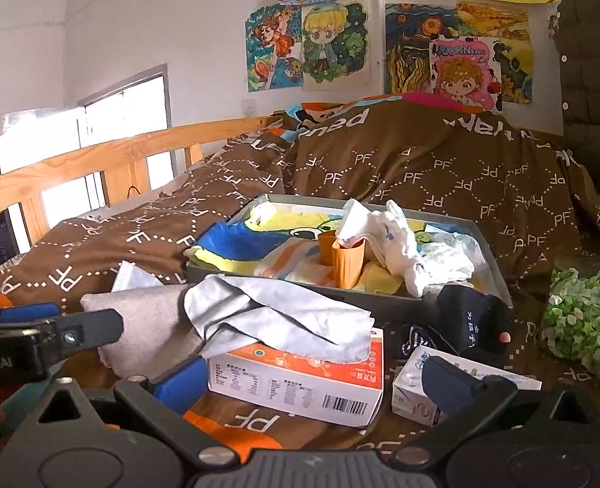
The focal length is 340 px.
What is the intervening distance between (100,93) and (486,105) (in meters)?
2.051

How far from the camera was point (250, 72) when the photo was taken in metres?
1.252

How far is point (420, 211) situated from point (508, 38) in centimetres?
87.7

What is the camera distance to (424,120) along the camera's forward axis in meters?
0.671

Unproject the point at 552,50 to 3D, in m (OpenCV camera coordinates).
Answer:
(0.831, -0.689, 0.744)

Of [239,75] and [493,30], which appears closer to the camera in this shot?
[493,30]

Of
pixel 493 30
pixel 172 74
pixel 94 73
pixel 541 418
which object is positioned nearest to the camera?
pixel 541 418

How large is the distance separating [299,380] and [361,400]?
4.5cm

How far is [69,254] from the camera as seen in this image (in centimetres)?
29.8

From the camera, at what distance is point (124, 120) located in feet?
5.545

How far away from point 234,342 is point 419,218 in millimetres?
388

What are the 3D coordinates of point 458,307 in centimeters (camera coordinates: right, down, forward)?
(13.4, 5.2, 25.9)

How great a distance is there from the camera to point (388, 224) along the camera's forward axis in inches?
12.91

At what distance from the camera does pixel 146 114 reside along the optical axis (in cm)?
159.2

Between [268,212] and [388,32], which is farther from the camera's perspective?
[388,32]

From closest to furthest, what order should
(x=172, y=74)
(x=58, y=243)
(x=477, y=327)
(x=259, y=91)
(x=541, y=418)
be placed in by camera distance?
(x=541, y=418), (x=477, y=327), (x=58, y=243), (x=259, y=91), (x=172, y=74)

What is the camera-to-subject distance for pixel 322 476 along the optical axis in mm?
47

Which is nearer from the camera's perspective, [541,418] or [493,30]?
[541,418]

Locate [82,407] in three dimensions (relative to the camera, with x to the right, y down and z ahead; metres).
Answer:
(-0.050, 0.035, 0.057)

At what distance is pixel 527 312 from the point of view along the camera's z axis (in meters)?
0.290

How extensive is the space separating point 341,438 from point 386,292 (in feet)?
0.494

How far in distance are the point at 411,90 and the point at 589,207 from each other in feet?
2.510

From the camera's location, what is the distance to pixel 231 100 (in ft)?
4.369
